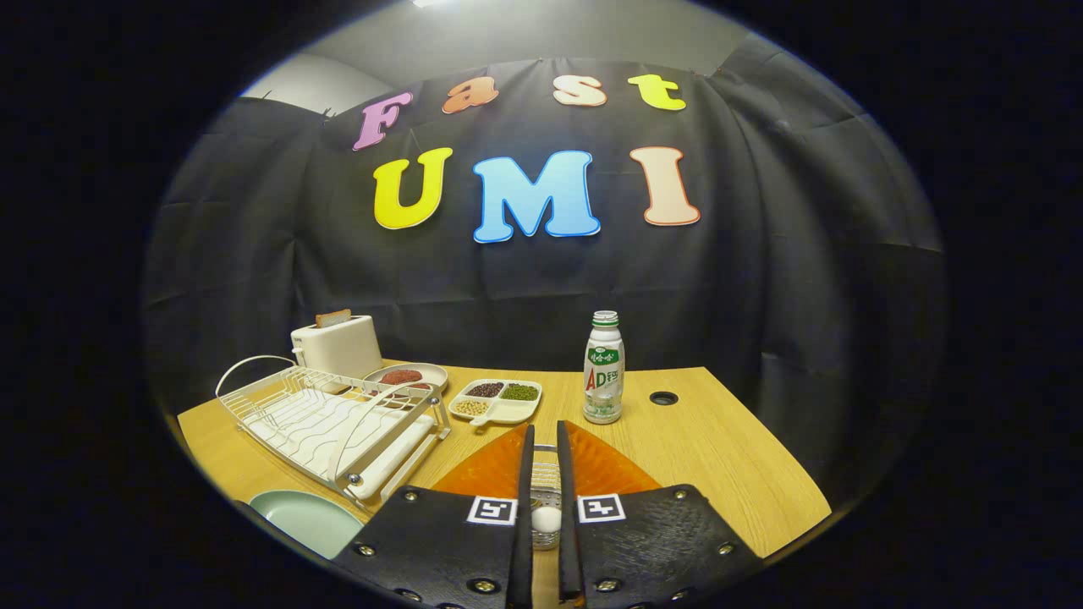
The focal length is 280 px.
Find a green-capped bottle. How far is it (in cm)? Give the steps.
Position in the image: (603, 368)
Edge pixels: (584, 367), (624, 367)
Span in pixels = 624 - 584 = 40 px
True span ≈ 6.0 cm
Distance from the camera = focal length · true span / span in pixels = 280 · 6.0 / 40 = 42.0 cm
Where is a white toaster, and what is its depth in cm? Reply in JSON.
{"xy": [332, 343], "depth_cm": 46.3}
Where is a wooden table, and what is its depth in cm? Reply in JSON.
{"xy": [728, 457], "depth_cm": 26.0}
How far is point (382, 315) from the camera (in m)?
0.77
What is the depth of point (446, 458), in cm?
31.2
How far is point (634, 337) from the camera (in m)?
0.72
